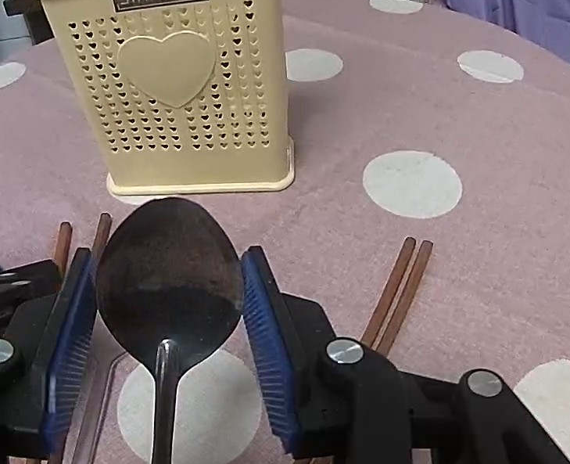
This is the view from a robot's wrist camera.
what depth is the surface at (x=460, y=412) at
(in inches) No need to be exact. 3 inches from the camera.
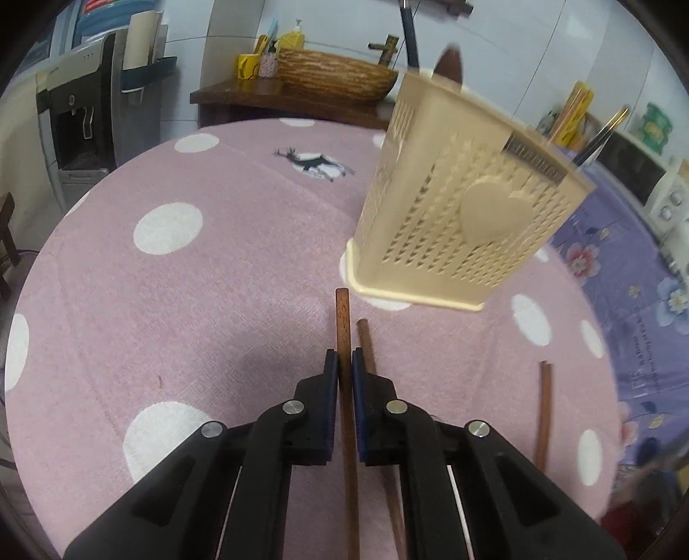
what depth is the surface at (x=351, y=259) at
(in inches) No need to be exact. 8 inches from the camera.
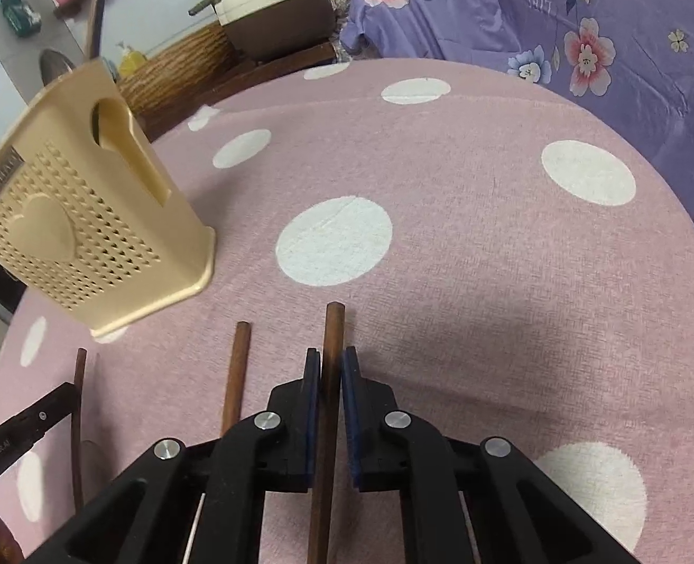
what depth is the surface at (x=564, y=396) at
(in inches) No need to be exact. 4 inches from the camera.
